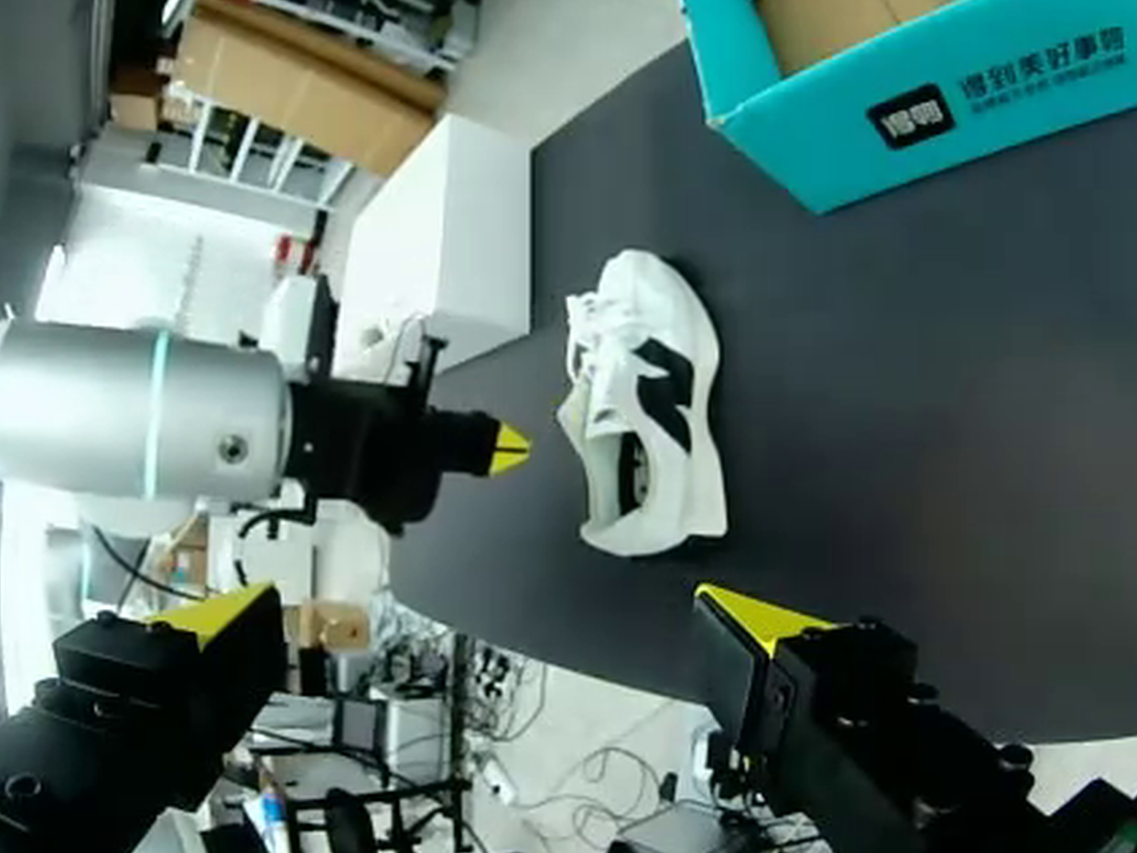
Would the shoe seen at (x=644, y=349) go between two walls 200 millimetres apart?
Yes.
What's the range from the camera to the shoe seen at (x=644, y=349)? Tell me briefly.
About 474 millimetres.
